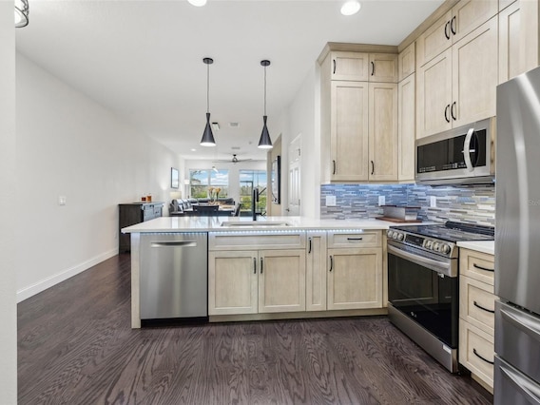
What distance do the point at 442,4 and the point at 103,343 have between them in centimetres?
381

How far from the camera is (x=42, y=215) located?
337 centimetres

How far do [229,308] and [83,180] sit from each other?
3198mm

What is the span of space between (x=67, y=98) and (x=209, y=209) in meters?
3.95

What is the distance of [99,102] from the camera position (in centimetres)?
460

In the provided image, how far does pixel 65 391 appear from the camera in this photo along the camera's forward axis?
168 centimetres

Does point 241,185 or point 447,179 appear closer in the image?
point 447,179

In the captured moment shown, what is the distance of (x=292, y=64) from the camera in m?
3.37

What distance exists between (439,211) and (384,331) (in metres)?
1.26

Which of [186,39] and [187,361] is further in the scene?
[186,39]

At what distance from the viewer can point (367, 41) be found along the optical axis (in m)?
2.92

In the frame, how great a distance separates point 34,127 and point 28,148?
28 centimetres

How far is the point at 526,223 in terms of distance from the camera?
4.13 ft

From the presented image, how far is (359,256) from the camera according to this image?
8.93ft

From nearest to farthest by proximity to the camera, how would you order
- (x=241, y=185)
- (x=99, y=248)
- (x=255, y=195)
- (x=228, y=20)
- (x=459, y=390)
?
1. (x=459, y=390)
2. (x=228, y=20)
3. (x=255, y=195)
4. (x=99, y=248)
5. (x=241, y=185)

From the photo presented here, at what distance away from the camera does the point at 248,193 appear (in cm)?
1281

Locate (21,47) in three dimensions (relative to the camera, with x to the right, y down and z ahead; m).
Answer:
(-2.57, -1.61, 2.89)

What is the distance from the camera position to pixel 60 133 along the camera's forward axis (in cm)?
370

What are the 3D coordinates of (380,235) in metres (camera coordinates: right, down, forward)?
(1.02, 0.30, 2.74)

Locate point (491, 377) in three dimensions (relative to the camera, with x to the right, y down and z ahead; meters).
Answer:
(1.23, 0.97, 1.66)

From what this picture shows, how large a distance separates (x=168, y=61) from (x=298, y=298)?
9.53ft

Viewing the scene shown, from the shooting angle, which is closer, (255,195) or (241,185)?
(255,195)

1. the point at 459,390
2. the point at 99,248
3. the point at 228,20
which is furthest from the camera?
the point at 99,248
